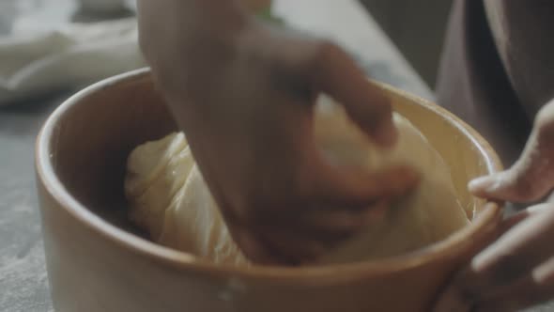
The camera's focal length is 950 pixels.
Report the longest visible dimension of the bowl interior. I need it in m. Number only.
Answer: 0.250
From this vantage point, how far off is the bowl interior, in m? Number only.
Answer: 0.578
